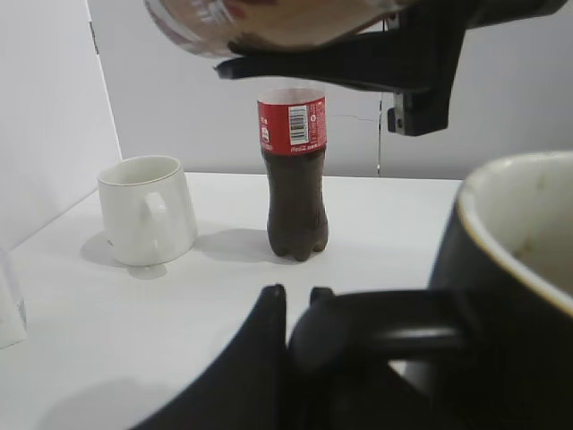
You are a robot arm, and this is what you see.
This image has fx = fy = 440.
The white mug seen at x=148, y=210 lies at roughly 0.410 metres from the camera.
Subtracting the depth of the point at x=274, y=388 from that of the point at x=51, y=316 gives 0.305 metres.
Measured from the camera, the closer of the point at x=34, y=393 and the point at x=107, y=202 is the point at x=34, y=393.
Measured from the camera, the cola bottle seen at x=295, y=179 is 0.402 metres away.
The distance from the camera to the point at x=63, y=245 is 0.488 metres.
